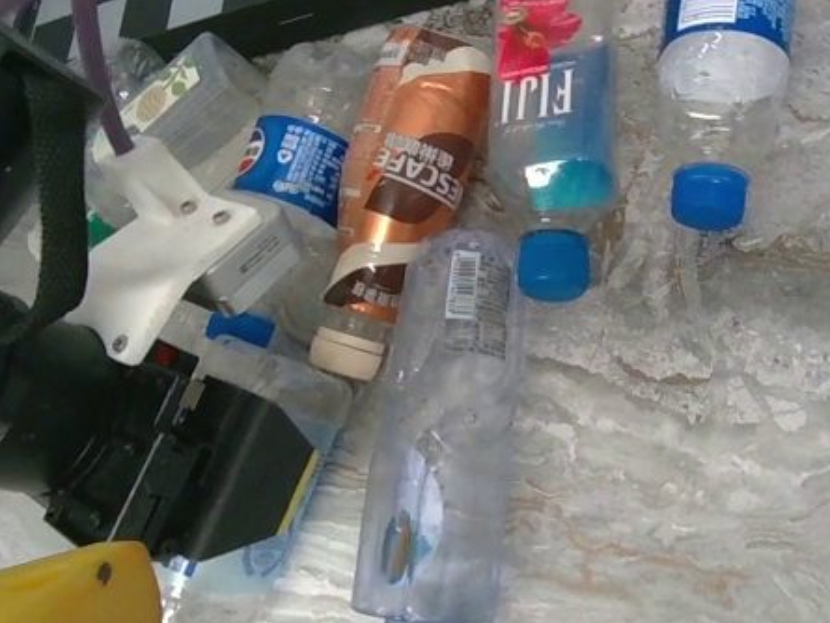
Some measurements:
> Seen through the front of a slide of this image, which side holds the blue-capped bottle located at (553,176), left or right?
right
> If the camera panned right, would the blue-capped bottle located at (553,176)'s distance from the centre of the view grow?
no
